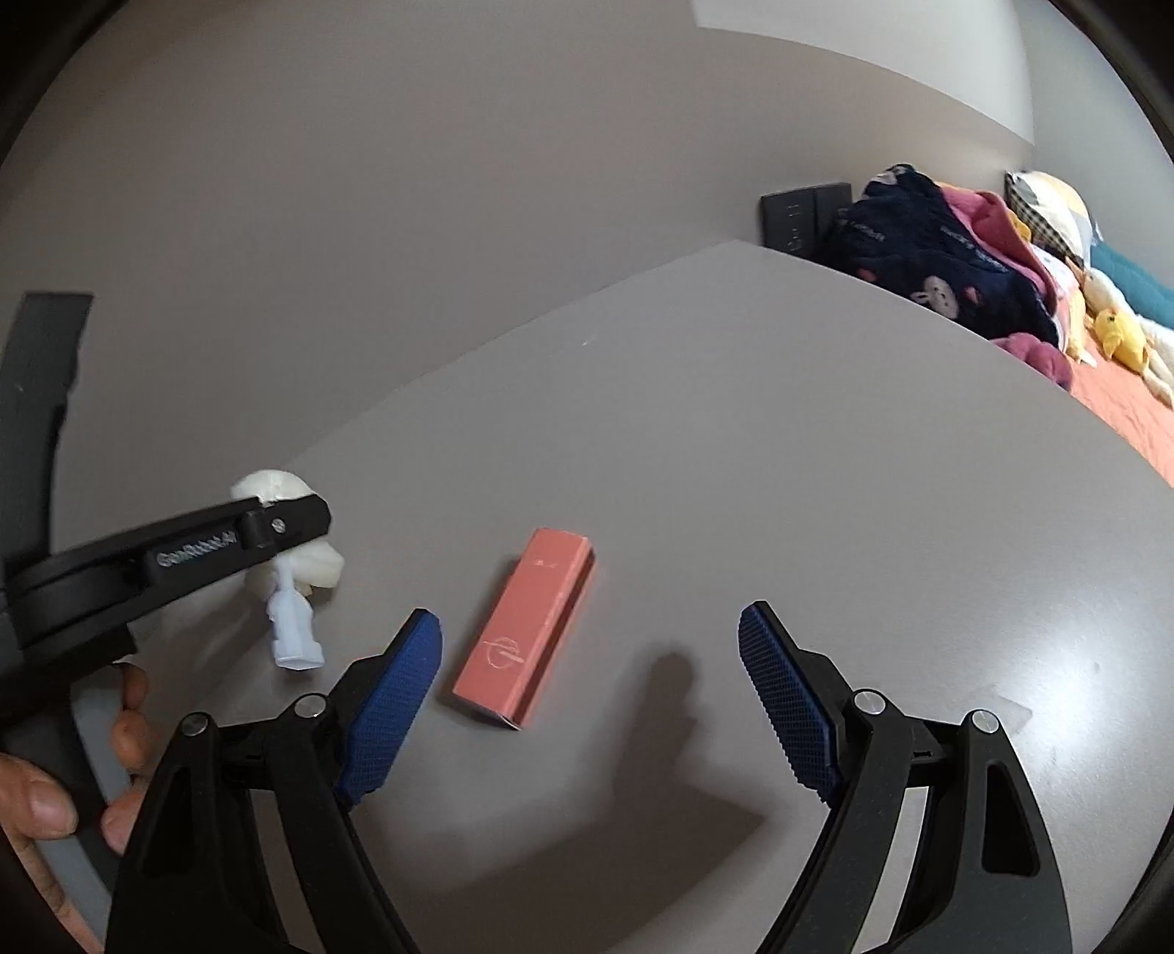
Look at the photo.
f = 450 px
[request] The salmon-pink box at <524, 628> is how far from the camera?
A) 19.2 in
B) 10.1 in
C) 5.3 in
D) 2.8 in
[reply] C) 5.3 in
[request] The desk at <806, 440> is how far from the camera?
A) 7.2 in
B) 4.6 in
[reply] A) 7.2 in
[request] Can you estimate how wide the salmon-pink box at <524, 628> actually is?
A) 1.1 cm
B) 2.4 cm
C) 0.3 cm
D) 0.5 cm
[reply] B) 2.4 cm
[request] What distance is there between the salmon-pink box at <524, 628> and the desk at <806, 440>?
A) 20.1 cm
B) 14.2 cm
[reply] B) 14.2 cm
